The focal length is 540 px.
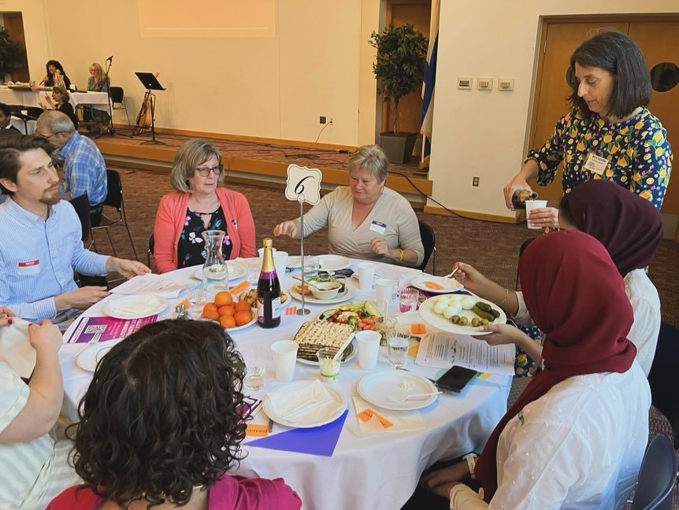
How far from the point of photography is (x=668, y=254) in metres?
5.31

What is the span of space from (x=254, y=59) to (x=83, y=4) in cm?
417

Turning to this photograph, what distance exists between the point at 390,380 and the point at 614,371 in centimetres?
60

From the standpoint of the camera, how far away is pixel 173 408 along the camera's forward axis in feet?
2.86

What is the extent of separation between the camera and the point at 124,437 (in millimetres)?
868

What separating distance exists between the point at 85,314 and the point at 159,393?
4.22 ft

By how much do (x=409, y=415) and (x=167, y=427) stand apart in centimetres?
74

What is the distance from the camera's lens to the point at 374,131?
26.5ft

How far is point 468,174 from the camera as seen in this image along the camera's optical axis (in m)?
6.28

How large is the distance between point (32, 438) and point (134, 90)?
10293 millimetres

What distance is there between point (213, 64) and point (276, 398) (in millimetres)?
8947

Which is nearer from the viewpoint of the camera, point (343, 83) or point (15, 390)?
point (15, 390)

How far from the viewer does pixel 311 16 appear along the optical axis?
8.22m

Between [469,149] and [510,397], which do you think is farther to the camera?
[469,149]

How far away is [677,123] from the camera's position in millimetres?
5516

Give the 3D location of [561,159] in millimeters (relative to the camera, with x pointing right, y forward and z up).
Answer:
(1182, 2893, 510)

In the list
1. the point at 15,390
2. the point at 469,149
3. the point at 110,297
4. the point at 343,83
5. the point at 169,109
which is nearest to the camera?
the point at 15,390

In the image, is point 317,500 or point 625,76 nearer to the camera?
point 317,500

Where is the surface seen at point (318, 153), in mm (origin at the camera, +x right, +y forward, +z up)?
(-320, 8320, 1552)

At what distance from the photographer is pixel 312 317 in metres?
2.00

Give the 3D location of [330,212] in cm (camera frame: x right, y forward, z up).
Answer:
(-5, 302, 23)

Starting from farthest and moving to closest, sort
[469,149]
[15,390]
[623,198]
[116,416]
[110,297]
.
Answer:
[469,149] > [110,297] > [623,198] > [15,390] > [116,416]

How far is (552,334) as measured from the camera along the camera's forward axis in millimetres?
1287
